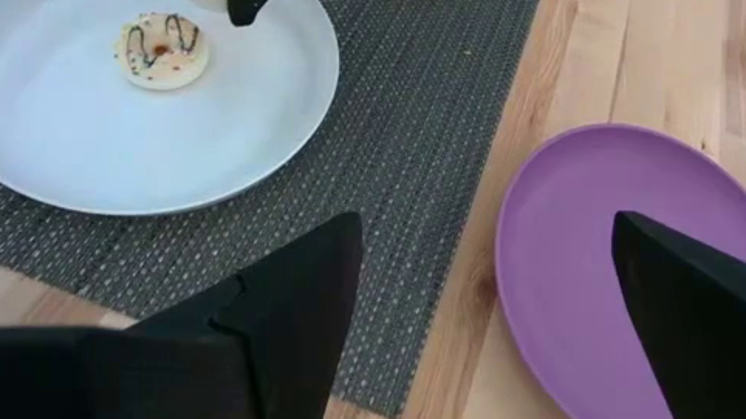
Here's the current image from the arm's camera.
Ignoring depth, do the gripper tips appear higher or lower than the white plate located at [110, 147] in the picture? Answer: lower
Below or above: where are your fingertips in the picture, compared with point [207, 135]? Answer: below
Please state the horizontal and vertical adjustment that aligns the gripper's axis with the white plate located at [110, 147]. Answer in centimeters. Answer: left: 18.7 cm, then down: 3.2 cm
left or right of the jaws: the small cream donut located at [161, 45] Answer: left
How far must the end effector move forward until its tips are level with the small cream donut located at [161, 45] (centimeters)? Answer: 18.4 cm
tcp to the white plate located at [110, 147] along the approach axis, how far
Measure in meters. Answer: 0.149 m
